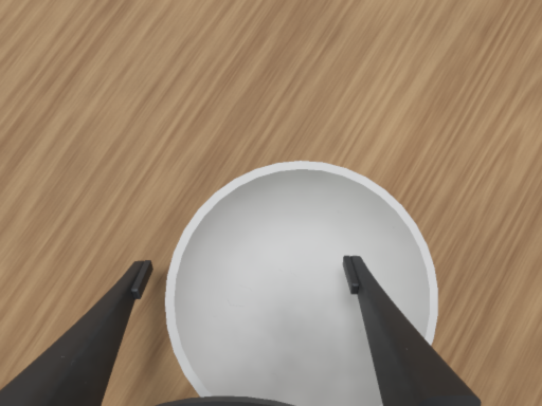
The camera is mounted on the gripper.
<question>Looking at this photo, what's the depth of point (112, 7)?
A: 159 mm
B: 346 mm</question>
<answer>A</answer>
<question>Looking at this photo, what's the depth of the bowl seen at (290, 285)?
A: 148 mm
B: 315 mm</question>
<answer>A</answer>
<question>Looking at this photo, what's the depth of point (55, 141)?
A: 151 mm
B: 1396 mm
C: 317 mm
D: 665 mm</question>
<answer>A</answer>
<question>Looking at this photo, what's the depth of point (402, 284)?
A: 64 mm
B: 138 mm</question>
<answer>B</answer>
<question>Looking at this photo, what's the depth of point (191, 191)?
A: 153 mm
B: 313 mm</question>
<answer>A</answer>
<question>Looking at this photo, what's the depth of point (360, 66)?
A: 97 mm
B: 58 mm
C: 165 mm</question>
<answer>C</answer>
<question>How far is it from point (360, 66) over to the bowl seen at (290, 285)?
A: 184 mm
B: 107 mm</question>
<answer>B</answer>
